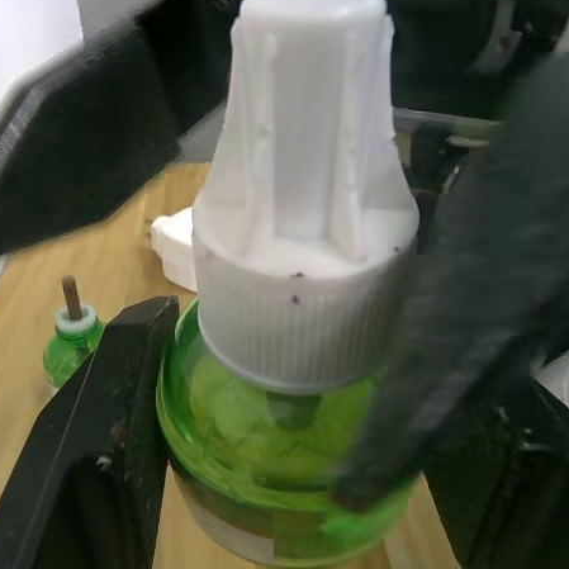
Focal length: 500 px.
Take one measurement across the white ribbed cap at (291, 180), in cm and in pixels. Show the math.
Physical size ≈ 2.5 cm
Edges: (214, 164), (415, 207)
Size in pixels = √((415 − 214)² + (207 − 164)²) = 206 px
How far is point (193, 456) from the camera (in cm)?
6.7
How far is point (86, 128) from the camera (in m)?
0.076
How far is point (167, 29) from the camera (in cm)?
8.5
